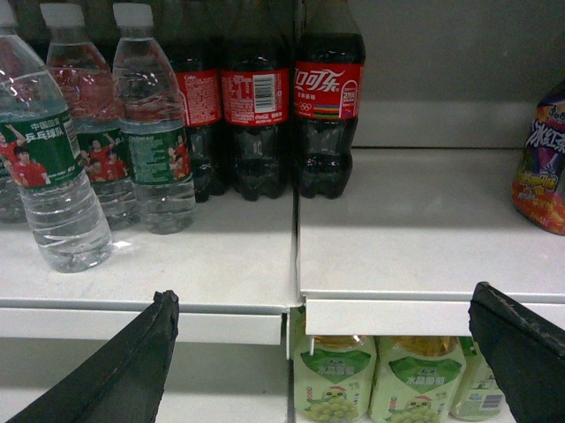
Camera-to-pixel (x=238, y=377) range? ~20.2 inches.
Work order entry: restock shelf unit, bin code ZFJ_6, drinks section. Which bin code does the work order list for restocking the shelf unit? The work order lists bin code ZFJ_6.
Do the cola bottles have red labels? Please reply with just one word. Yes
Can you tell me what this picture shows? It shows store-style shelves holding clear water bottles, dark cola bottles with red labels, a colorful purple packet and some green packages below, with two dark gripper fingers in the foreground.
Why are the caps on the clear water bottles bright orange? The caps on the clear water bottles are white, not orange.
